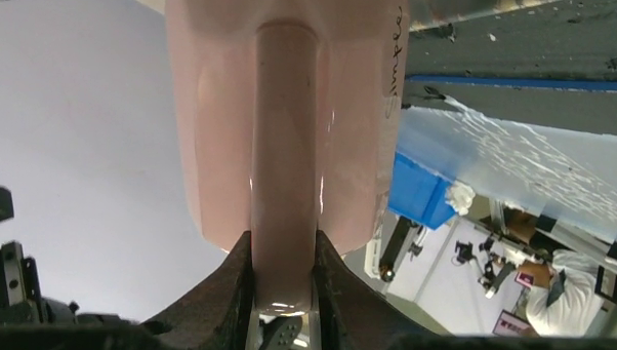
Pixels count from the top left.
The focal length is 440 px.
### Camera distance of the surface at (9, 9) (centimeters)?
61.9 centimeters

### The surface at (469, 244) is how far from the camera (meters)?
3.927 meters

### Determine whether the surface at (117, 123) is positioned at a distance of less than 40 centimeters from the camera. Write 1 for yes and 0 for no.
0

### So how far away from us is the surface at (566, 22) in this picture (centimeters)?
16.2 centimeters

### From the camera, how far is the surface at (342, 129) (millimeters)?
134 millimeters

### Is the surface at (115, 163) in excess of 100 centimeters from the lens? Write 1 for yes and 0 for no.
0

